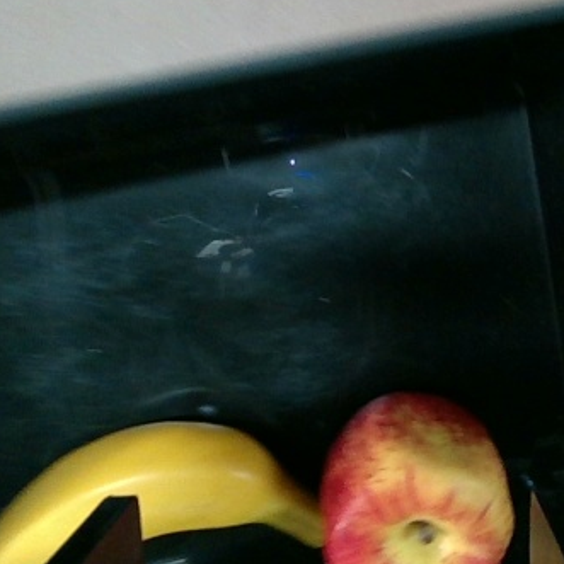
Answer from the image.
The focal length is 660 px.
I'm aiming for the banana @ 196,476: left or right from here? left
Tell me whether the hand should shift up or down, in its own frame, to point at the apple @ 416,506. down
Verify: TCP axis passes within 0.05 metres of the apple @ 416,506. yep
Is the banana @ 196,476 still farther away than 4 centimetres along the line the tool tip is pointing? yep
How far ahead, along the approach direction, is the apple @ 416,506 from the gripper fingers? 5.5 centimetres
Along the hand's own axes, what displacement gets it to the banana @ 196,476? 5.8 centimetres to the left / 2.4 centimetres down / 7.5 centimetres forward
